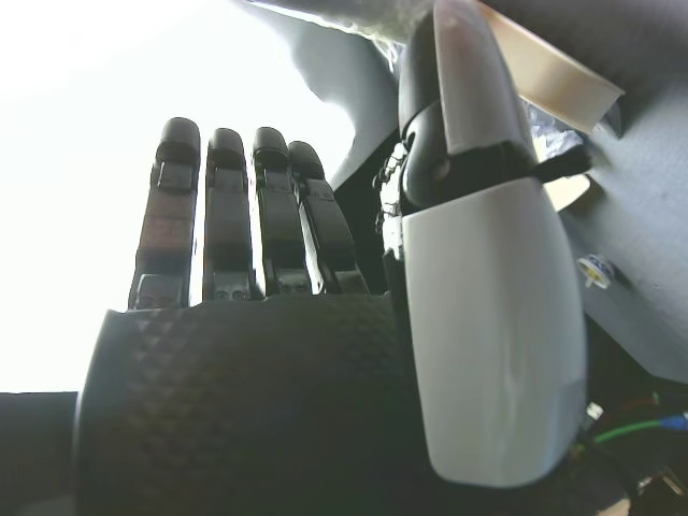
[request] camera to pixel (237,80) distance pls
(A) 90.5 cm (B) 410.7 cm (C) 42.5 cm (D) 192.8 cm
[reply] C
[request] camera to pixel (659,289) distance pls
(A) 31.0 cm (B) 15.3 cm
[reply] A
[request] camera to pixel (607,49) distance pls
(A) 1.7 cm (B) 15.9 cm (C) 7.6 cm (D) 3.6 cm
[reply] B
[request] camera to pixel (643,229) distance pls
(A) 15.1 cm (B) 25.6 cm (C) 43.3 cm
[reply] B
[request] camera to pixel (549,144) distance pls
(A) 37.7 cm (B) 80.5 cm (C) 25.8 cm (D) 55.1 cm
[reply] C
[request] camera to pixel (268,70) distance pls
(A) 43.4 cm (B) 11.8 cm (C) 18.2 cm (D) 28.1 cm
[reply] A
